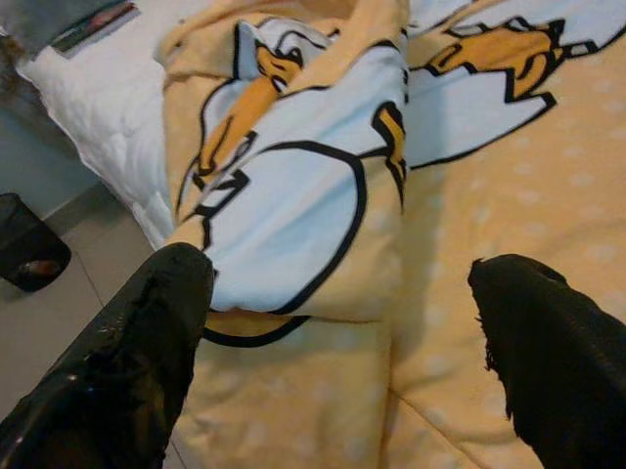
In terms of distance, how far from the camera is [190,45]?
1.358 feet

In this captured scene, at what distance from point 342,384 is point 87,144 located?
2.183ft

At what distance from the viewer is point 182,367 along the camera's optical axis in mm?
78

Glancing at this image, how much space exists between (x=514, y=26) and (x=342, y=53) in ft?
0.506

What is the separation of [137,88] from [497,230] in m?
0.574

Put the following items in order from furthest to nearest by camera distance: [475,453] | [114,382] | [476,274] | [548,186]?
1. [548,186]
2. [475,453]
3. [476,274]
4. [114,382]

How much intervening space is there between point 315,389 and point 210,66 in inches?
12.22

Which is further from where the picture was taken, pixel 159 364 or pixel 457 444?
pixel 457 444

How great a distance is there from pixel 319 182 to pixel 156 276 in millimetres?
136

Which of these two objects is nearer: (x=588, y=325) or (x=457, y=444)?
(x=588, y=325)

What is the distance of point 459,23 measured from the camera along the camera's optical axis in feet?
1.184

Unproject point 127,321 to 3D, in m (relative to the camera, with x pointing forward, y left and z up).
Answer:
(0.065, 0.030, -0.015)

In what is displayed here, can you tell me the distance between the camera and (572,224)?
0.647ft

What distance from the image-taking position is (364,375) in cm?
19.4

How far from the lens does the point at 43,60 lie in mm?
962

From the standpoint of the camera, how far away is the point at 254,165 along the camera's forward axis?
232 mm

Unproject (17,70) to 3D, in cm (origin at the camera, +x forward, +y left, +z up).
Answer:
(107.5, 80.3, 43.8)

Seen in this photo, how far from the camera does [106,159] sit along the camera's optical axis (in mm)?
597

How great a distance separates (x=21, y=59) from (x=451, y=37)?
46.32 inches

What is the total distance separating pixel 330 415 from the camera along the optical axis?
191mm

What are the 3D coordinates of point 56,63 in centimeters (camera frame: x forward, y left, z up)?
(89.8, 58.3, 38.4)

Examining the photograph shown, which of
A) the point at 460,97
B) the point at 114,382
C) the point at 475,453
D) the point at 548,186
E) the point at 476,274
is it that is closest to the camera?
the point at 114,382
